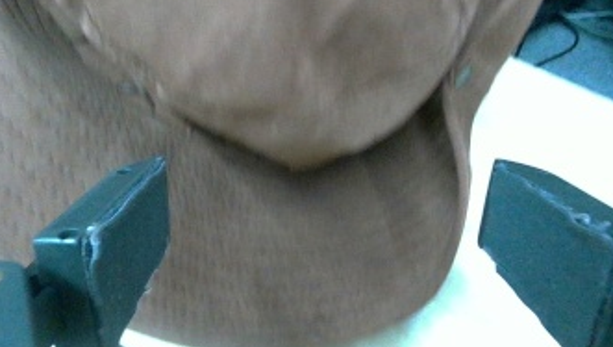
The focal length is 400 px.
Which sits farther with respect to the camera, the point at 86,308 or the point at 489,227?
the point at 489,227

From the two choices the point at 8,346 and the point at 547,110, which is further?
the point at 547,110

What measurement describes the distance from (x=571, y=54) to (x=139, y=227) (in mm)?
1896

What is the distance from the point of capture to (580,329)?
0.236 feet

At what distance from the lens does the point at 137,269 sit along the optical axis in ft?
0.265

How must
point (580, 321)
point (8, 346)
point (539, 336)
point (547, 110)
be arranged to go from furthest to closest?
point (547, 110) > point (539, 336) > point (580, 321) > point (8, 346)

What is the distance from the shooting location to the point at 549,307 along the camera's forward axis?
7.9 centimetres

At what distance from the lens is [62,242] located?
0.061m

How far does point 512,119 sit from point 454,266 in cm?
16.5

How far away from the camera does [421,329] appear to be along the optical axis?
239mm

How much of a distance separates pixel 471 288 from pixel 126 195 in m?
0.233

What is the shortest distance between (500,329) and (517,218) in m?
0.183

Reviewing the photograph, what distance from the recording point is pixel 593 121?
35.4 cm

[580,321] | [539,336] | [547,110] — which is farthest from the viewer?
[547,110]

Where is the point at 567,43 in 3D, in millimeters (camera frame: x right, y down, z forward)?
(1038, -517, 1638)

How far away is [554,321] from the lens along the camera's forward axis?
0.078 metres

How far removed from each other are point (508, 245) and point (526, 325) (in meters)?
0.183

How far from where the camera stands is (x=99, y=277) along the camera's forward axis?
0.065 m

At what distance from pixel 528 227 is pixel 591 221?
0.014m

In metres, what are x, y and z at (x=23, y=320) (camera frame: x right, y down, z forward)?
(-0.038, 0.019, 0.052)

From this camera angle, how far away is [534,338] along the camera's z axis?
0.233 metres

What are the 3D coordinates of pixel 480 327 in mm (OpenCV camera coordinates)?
(99, 88, 238)

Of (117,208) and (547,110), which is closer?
(117,208)
